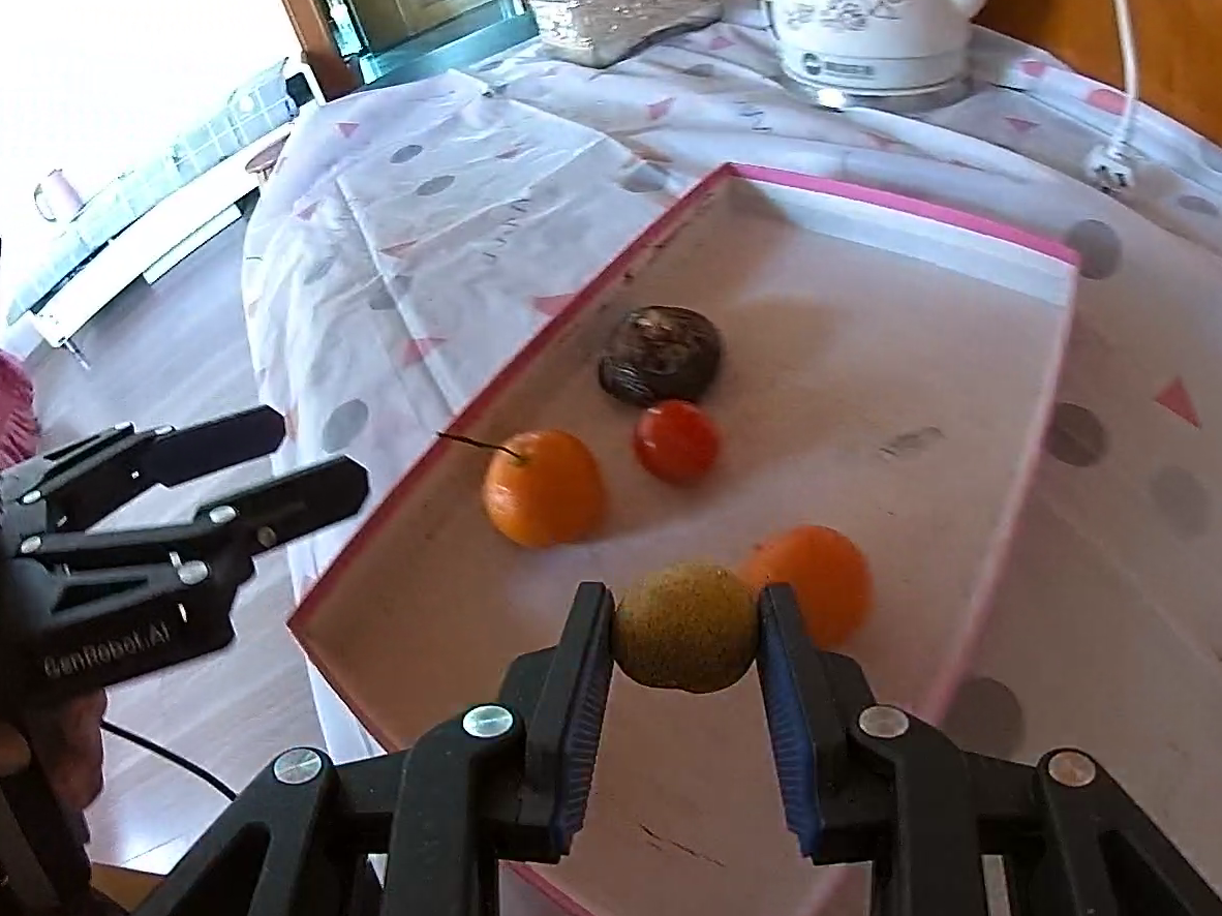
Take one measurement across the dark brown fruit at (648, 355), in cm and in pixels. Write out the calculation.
Actual size: about 4.8 cm
Edge pixels: (602, 352), (721, 362)
Size in the image = sqrt((721 - 602)^2 + (362 - 352)^2) = 119 px
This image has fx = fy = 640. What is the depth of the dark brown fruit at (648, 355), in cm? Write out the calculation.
Depth = focal length * actual size / size in the image = 640 * 4.8 / 119 = 25.8 cm
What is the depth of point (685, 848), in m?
0.15
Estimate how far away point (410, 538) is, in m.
0.22
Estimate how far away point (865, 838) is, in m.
0.06
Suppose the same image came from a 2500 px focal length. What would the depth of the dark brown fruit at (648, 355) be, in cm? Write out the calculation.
Depth = focal length * actual size / size in the image = 2500 * 4.8 / 119 = 100.8 cm
